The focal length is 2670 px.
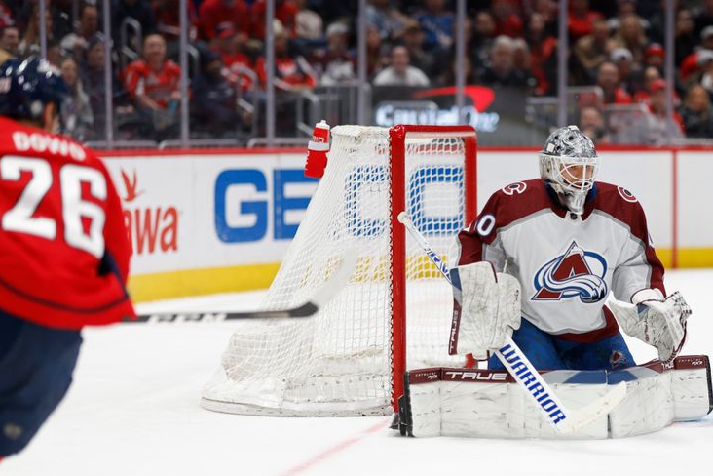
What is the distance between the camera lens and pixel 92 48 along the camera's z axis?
558 inches

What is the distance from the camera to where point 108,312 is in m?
4.67

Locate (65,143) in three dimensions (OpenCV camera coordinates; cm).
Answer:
(-51, -17, 471)

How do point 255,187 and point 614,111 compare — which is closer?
point 255,187

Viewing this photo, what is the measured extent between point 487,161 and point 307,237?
8235 mm

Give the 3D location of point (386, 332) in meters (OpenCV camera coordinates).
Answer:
(0.10, 0.31, 8.73)

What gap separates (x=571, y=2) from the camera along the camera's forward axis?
855 inches

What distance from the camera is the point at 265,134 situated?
15999mm

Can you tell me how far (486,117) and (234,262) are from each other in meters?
2.90

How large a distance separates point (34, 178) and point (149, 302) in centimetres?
977

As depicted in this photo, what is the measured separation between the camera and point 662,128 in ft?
59.9

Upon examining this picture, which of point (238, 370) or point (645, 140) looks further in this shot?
point (645, 140)

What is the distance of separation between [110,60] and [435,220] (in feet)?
15.7

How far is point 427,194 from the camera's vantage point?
992 centimetres

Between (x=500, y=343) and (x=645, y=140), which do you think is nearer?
(x=500, y=343)

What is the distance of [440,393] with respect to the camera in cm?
768

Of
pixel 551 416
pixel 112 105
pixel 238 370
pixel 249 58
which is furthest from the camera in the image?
pixel 249 58

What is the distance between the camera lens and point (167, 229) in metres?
14.5

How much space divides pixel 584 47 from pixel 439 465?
13168 mm

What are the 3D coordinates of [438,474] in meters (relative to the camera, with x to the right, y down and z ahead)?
(0.21, 0.60, 6.80)

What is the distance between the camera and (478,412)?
7.61m

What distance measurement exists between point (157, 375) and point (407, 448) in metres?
2.84

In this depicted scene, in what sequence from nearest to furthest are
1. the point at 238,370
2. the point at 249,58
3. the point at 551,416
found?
1. the point at 551,416
2. the point at 238,370
3. the point at 249,58
